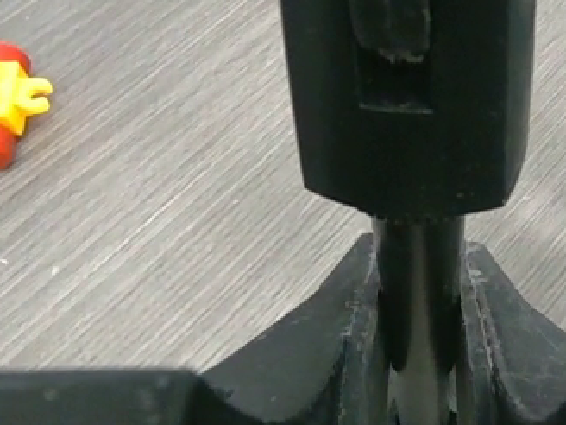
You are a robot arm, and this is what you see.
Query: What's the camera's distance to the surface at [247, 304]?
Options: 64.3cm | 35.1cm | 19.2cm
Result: 35.1cm
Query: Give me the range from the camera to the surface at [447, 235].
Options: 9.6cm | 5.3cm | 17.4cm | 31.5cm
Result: 9.6cm
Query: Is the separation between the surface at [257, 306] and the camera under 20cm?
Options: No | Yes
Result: No
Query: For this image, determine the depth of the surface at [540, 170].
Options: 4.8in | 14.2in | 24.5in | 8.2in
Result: 14.2in
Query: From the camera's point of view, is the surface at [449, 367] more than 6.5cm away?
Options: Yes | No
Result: Yes
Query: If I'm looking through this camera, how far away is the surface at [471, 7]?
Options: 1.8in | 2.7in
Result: 2.7in
